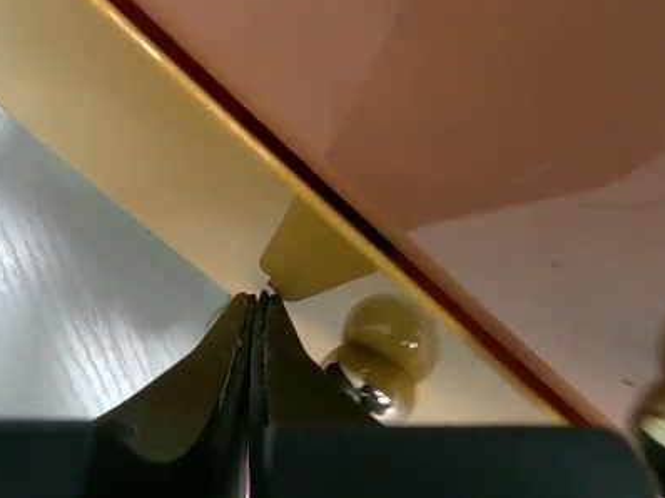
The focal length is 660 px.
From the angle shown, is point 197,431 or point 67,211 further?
point 67,211

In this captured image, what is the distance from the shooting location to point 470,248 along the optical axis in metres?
0.094

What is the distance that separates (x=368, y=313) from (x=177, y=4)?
6.6cm

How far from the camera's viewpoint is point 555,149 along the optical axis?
76 millimetres

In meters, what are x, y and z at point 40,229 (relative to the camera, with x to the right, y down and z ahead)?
(-0.108, -0.007, 0.234)

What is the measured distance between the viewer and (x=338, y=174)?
0.095 metres

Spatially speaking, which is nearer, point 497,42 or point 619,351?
point 497,42

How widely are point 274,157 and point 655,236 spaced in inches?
2.03

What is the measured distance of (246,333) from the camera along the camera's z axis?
4.66 inches

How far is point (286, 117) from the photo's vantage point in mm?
91

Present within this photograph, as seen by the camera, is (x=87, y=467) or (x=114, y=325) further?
(x=114, y=325)

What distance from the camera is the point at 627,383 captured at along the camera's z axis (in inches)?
3.92

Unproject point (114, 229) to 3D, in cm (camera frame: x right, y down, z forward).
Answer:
(-8.4, -0.7, 24.8)

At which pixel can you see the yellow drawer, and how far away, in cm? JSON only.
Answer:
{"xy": [117, 129], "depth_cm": 11.8}

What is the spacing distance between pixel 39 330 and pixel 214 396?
0.172 meters

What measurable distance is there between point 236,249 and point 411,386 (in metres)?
0.046

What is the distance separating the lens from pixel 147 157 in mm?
121

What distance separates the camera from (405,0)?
0.233 feet
